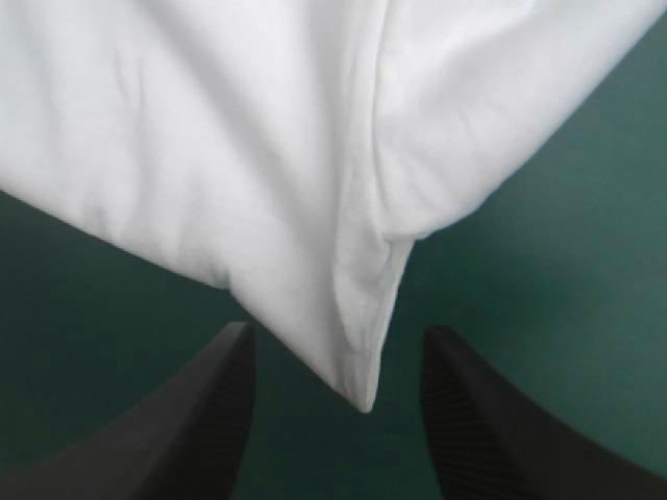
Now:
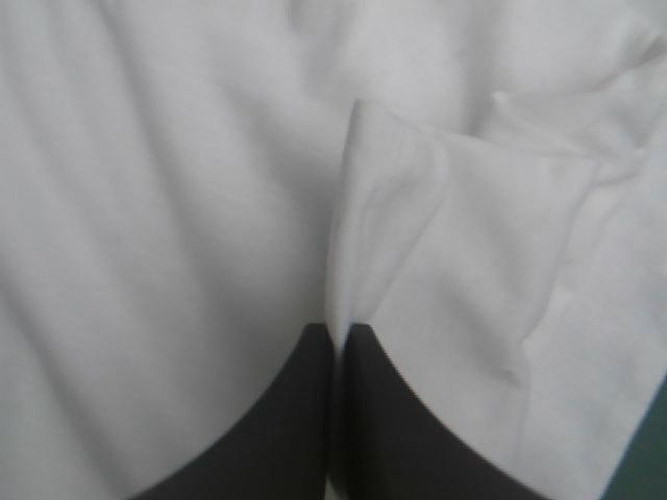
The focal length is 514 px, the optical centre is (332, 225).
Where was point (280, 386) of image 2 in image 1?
on the gripper
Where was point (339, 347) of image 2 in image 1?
on the gripper
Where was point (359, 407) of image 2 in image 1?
on the gripper
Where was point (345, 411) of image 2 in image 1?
on the gripper
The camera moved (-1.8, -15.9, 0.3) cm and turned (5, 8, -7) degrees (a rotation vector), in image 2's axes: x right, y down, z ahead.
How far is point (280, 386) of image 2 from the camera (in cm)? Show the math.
Match in image 1: it moves with the camera, so can't triangulate
Estimated depth ~ 8.9 cm
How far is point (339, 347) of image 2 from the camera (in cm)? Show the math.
Match in image 1: it moves with the camera, so can't triangulate
Estimated depth ~ 10.6 cm
